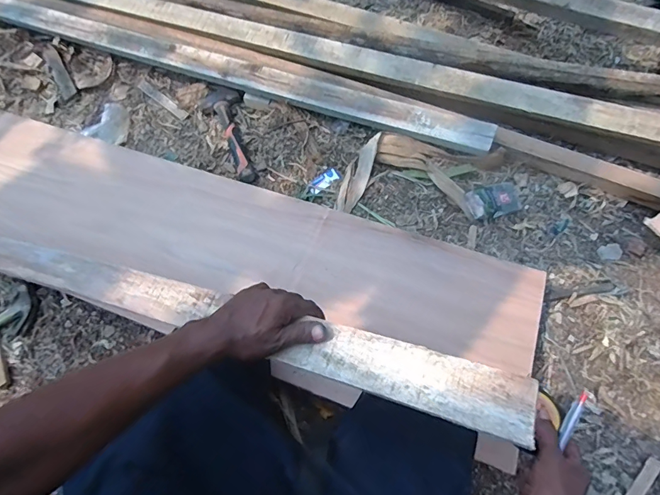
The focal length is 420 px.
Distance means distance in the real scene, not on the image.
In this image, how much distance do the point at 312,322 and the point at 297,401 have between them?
33.2 centimetres

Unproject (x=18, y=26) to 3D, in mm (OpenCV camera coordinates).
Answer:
(-876, -624, 1157)

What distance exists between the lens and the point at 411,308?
2.464 feet

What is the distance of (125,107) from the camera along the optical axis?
106.7 cm

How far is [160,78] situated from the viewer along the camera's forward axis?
3.567 ft

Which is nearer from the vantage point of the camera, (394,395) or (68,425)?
(68,425)

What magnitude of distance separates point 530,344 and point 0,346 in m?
1.012

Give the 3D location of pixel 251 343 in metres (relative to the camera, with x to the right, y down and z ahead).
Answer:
(-0.084, 0.103, 0.462)

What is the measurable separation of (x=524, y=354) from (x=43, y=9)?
1445mm

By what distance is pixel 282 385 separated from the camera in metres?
0.763

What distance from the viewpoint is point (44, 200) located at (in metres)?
0.979

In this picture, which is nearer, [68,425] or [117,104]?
[68,425]

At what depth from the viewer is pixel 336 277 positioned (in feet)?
2.596

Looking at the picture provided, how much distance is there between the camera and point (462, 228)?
85.0 centimetres

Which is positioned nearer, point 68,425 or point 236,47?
point 68,425

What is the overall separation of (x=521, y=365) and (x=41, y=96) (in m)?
1.324

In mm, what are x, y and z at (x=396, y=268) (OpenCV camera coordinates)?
(124, 38, 778)

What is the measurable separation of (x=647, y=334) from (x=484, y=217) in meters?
0.346

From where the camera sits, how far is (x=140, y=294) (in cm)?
60.1

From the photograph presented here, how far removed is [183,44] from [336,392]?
877 millimetres

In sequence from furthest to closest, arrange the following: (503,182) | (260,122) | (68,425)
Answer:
(260,122)
(503,182)
(68,425)

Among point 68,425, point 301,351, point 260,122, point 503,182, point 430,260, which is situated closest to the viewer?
point 68,425

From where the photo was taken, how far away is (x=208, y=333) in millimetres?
441
